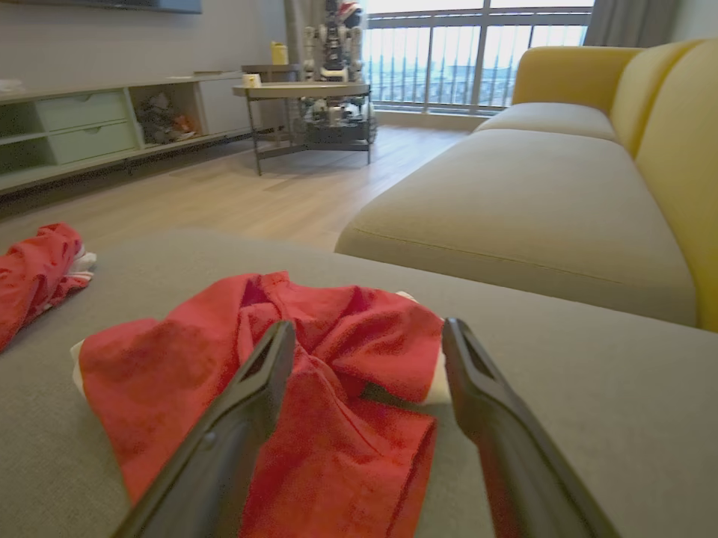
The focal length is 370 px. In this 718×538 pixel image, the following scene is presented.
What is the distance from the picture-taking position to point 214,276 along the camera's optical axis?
1.326 feet

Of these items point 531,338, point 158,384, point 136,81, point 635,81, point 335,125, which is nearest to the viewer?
point 158,384

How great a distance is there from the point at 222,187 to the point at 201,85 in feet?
2.38

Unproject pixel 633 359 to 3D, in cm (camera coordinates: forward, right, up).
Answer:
(28.5, 21.4, -7.1)

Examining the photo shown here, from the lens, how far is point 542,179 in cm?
77.4

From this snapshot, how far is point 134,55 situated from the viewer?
2.03 m

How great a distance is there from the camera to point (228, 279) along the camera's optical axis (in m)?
0.24

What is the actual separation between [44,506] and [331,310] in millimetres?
191

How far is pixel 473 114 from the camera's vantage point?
3088 millimetres

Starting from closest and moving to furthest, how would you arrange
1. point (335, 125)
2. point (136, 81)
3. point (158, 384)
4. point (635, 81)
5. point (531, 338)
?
point (158, 384) → point (531, 338) → point (635, 81) → point (136, 81) → point (335, 125)

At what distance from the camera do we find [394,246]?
0.62 meters

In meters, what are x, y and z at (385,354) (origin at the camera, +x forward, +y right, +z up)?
(0.219, 0.016, -0.051)

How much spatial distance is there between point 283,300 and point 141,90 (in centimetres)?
245.9

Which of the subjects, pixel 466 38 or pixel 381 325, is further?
pixel 466 38

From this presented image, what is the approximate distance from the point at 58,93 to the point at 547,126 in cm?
204.1

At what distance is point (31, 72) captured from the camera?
165.8cm

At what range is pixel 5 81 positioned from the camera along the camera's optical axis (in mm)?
1496

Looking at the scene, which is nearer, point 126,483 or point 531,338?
point 126,483

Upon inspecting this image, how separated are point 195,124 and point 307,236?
140.8 centimetres

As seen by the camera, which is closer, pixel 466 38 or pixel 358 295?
pixel 358 295

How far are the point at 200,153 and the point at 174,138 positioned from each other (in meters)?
0.41

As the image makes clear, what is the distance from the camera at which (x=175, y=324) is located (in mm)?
205

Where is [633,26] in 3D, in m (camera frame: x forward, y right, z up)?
(2.263, 1.752, 1.548)
